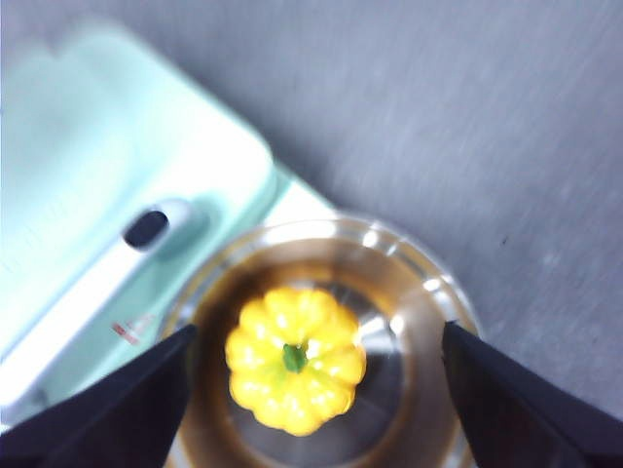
> What's the z-distance of the spot at pixel [321, 208] from the camera? (Unit: centimeters) Roughly is fine. Just the number.
30
> Can the camera see the yellow pumpkin right now? (Y/N)
Y
> I'd like the distance from the camera to the spot at pixel [241, 95]. (Unit: centimeters) Roughly is fine. Just the number.
38
